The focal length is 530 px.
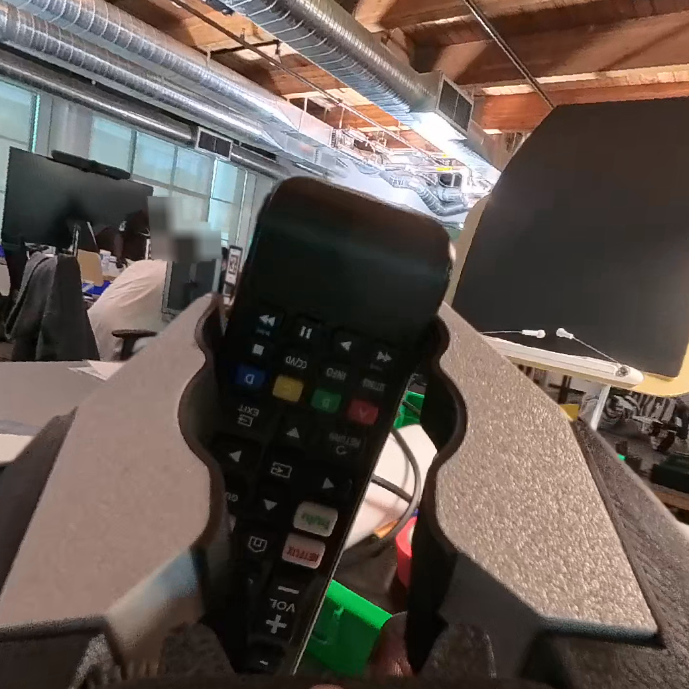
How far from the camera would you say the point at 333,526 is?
0.436 ft

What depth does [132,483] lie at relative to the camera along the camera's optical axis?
0.078 m

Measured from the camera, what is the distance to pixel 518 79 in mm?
4653

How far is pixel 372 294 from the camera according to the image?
4.64 inches

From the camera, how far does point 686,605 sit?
2.64 inches

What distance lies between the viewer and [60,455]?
8.2cm

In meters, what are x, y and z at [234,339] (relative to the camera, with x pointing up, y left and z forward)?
(0.001, 0.025, 0.121)

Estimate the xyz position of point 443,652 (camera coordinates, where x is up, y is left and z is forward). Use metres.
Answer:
(-0.035, -0.011, 0.060)

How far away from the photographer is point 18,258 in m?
3.863

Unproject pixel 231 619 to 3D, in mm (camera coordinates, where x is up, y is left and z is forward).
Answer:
(-72, 30, 138)

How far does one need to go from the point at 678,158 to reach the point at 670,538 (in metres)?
0.741

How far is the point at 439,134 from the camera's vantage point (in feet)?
16.357

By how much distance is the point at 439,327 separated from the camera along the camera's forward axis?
0.400ft
